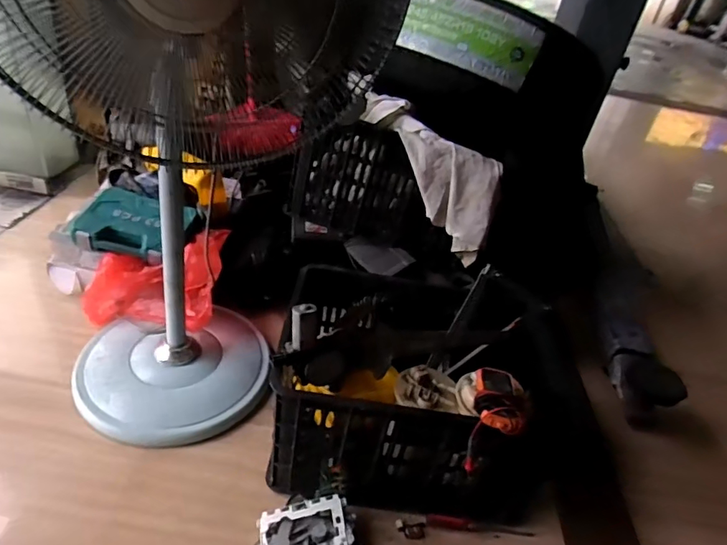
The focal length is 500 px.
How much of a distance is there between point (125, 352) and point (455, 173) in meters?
0.799

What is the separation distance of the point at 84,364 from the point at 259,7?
1048 mm

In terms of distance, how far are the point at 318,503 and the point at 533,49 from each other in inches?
40.88

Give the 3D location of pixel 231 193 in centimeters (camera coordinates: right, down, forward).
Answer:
(-39.0, -23.4, 146.3)

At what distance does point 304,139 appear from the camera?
110.9cm

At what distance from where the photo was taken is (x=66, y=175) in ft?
5.483

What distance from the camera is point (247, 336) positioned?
3.887 feet

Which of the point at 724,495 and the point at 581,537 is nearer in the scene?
the point at 581,537

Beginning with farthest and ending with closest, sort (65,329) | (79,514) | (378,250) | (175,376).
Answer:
1. (65,329)
2. (378,250)
3. (175,376)
4. (79,514)

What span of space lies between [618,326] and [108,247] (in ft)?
4.266

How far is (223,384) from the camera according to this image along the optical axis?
1.050 m

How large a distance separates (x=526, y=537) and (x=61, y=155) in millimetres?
1701

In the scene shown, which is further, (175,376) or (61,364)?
(61,364)

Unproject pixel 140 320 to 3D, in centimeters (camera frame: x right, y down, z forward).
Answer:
(-51.6, 11.0, 115.1)

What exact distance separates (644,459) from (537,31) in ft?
3.484

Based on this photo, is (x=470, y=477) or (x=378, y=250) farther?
(x=378, y=250)

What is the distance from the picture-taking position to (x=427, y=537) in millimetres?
898

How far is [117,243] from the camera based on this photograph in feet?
3.836

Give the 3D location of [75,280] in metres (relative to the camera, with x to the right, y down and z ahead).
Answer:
(-0.712, 0.021, 1.226)

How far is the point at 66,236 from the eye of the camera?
1197mm

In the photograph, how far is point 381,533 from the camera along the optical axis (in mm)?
888

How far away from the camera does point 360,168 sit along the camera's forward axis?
1.117m

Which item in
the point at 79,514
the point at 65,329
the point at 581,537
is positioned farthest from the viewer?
the point at 65,329
